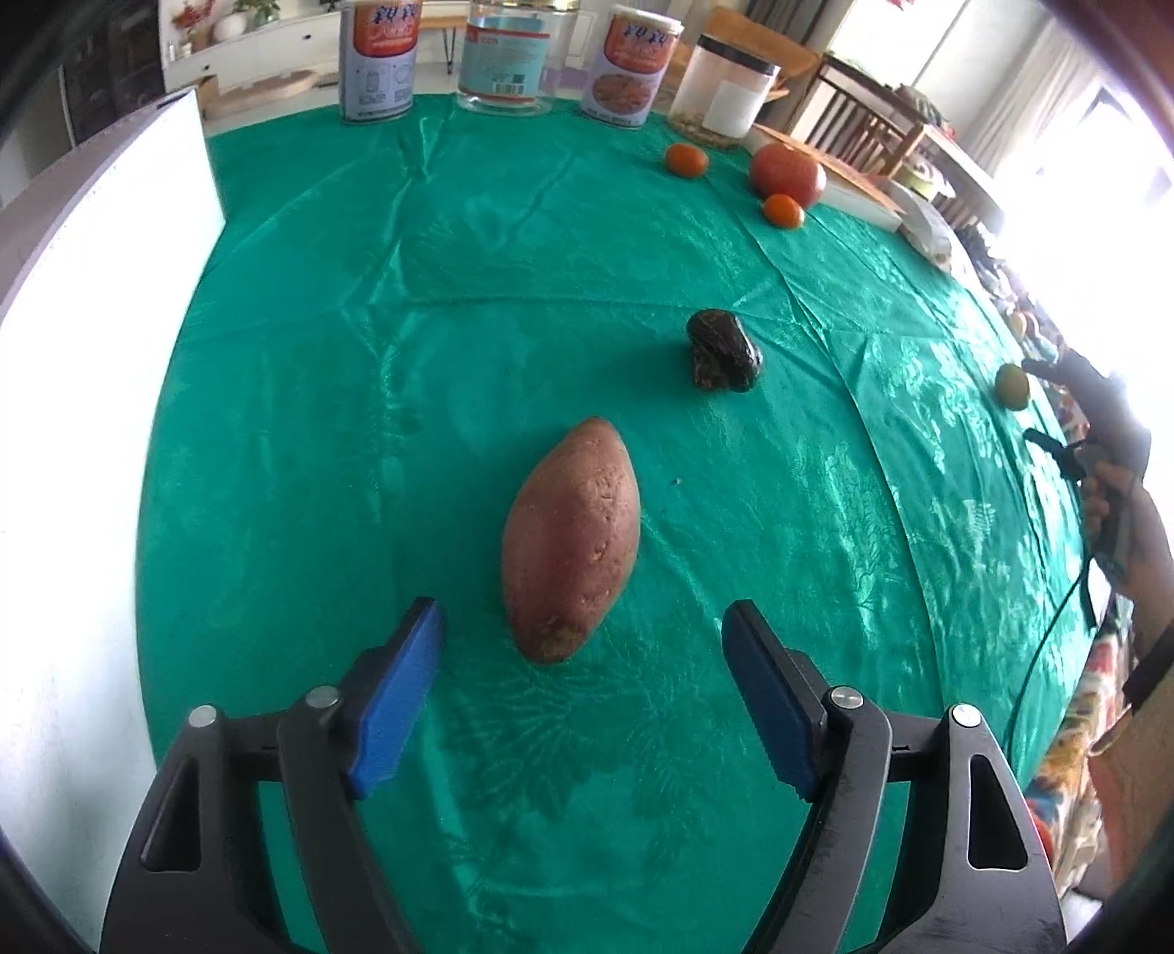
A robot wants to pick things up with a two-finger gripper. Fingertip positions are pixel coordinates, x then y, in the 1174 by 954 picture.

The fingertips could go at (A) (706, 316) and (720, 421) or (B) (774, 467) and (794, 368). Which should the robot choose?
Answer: A

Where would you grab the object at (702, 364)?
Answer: [[669, 357], [765, 374]]

